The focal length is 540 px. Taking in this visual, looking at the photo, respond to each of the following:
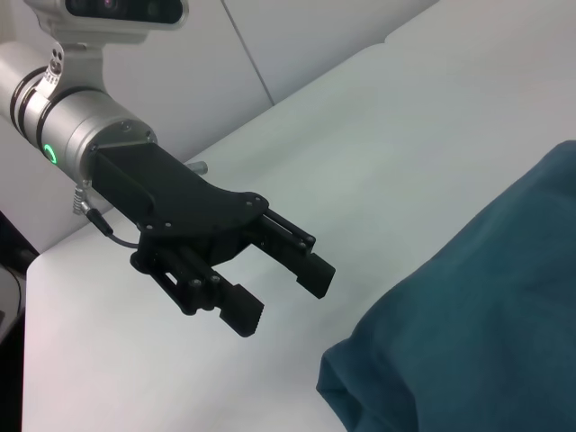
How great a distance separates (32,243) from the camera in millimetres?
734

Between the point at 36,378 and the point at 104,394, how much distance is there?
4.23 inches

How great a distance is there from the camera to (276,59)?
809 mm

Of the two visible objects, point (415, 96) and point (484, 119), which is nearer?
point (484, 119)

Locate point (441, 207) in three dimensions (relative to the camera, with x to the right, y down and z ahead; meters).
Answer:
(0.123, -0.009, 0.455)

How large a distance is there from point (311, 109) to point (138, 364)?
409 millimetres

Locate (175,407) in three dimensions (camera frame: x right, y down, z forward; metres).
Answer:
(-0.088, 0.142, 0.410)

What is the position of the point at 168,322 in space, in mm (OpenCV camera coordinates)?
(-114, 96, 498)

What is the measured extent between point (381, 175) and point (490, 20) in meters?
0.312

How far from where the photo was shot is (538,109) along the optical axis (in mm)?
499

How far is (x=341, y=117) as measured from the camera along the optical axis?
0.671 meters

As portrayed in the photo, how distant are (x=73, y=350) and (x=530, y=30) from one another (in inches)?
23.53

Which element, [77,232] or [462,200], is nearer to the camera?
[462,200]

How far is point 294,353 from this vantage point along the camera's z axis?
15.76 inches

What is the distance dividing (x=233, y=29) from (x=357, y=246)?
1.426 ft

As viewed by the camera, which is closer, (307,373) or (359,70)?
(307,373)

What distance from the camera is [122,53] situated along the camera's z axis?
27.60 inches

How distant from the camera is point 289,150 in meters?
0.665

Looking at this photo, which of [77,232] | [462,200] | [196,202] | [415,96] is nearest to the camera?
[196,202]

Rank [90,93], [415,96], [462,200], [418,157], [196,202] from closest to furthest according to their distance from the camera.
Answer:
1. [196,202]
2. [90,93]
3. [462,200]
4. [418,157]
5. [415,96]

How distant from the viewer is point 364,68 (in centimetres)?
75.6

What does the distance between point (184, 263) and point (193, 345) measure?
19.8 cm

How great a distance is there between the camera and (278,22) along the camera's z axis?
0.788 m
